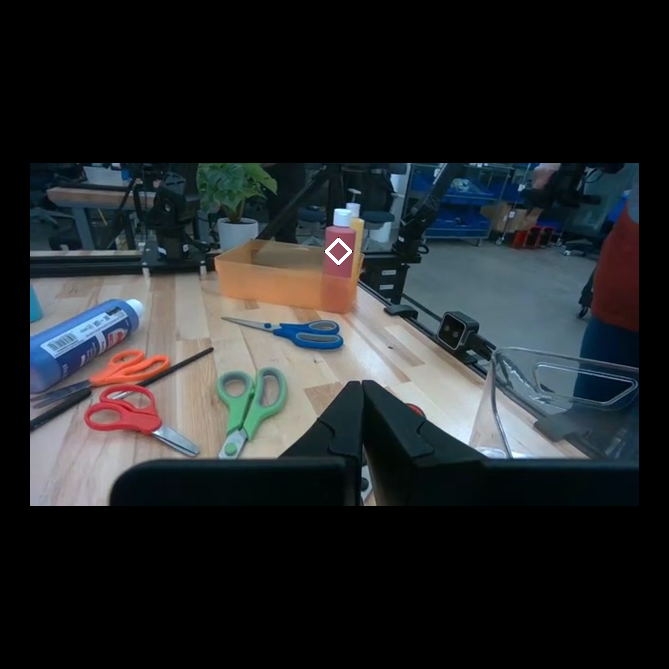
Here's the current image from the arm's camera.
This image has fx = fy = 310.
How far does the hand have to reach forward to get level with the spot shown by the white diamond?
Approximately 16.3 inches.
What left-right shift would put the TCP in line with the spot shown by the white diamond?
Left by 0.3 inches.
